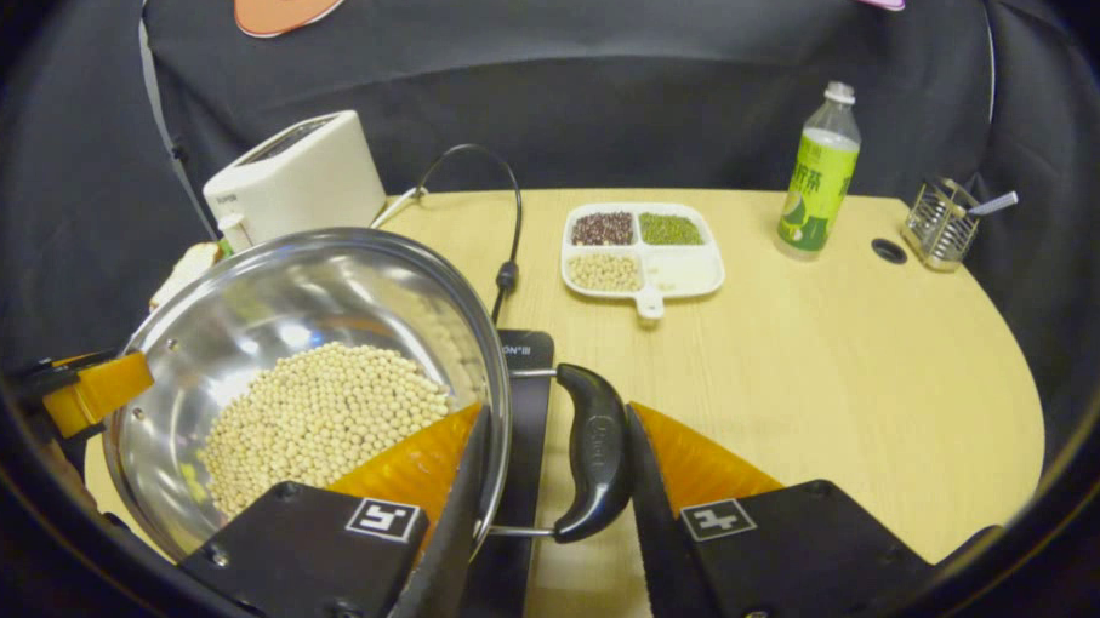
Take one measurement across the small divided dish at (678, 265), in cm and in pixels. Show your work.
Real span ≈ 16.3 cm
Edges: (560, 261), (722, 261)
Span in the image = 722 − 560 = 162 px
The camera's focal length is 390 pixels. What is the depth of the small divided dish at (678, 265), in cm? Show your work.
Depth = focal length × real span / span in the image = 390 × 16.3 / 162 = 39.2 cm
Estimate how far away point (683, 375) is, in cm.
27.2
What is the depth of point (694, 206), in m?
0.47
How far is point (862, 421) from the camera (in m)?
0.20
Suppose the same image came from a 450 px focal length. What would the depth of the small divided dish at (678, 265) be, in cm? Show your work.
Depth = focal length × real span / span in the image = 450 × 16.3 / 162 = 45.3 cm
